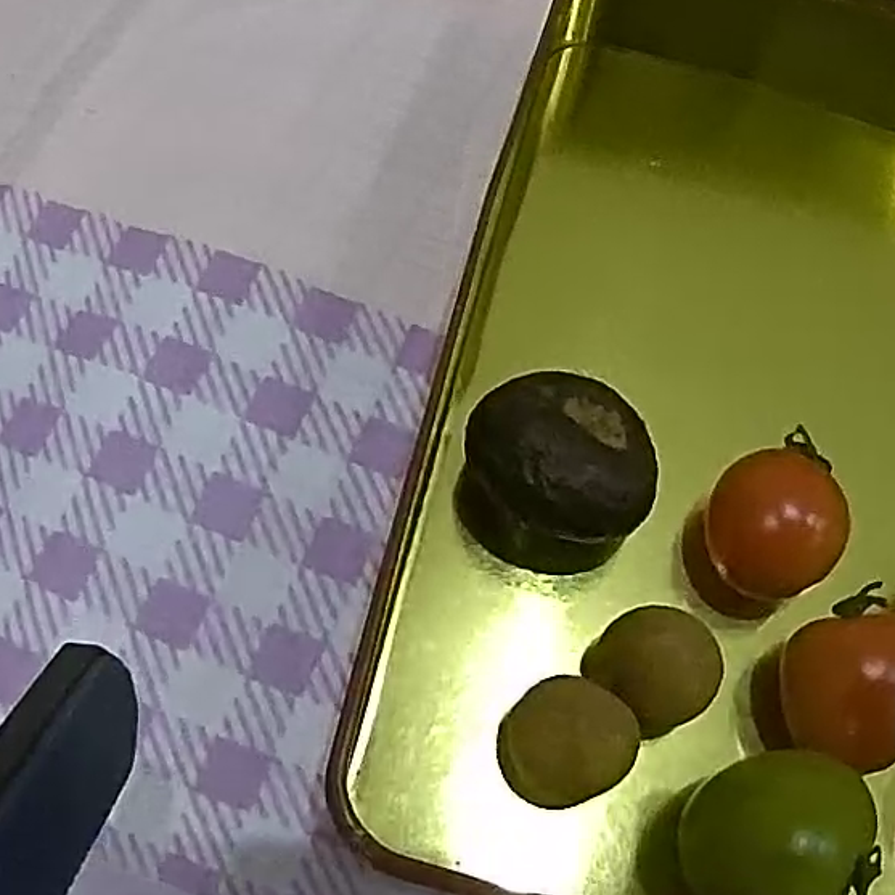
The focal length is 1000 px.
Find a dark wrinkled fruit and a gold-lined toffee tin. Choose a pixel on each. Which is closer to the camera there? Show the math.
Dark wrinkled fruit: at (563, 469), depth ≈ 18.4 cm
Gold-lined toffee tin: at (852, 116), depth ≈ 28.4 cm
Compare the depths: 18.4 < 28.4
Answer: dark wrinkled fruit
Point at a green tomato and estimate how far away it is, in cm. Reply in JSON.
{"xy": [773, 842], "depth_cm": 15.3}
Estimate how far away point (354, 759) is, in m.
0.139
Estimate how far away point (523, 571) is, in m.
0.205
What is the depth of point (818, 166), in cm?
27.2
